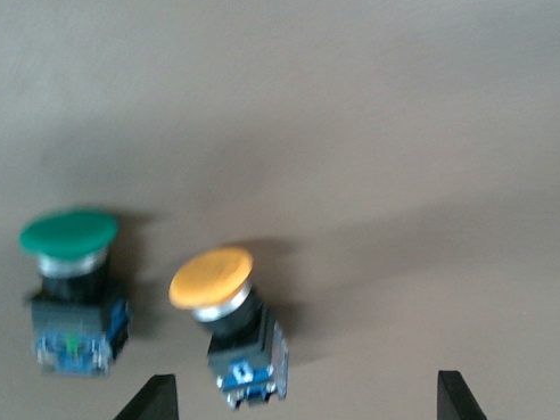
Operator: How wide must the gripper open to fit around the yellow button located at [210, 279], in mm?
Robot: Approximately 39 mm.
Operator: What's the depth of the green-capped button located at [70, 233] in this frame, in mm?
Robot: About 200 mm.
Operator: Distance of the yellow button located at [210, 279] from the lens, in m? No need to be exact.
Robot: About 0.20 m.
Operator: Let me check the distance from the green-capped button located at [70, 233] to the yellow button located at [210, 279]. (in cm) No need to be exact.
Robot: About 7 cm.
